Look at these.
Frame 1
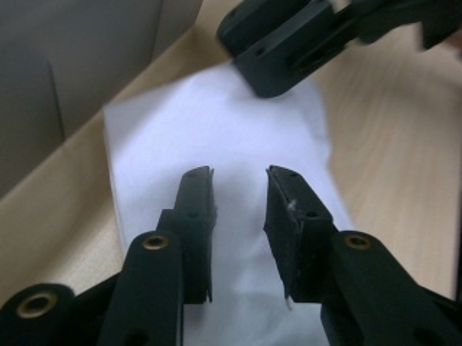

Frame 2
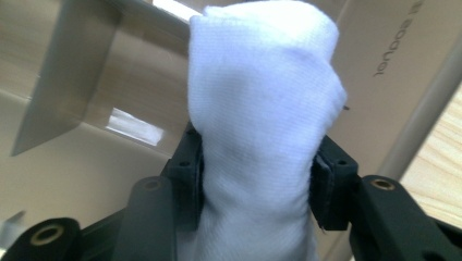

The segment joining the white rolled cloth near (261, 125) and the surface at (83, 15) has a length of 90 millimeters.
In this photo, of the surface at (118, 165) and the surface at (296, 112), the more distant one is the surface at (118, 165).
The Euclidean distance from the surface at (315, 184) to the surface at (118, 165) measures 94 millimeters.
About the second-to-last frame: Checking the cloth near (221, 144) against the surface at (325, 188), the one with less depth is the cloth near (221, 144).
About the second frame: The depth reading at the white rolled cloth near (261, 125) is 69 millimeters.
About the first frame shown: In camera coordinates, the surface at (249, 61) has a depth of 112 millimeters.
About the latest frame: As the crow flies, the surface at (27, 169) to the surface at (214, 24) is 87 millimeters.
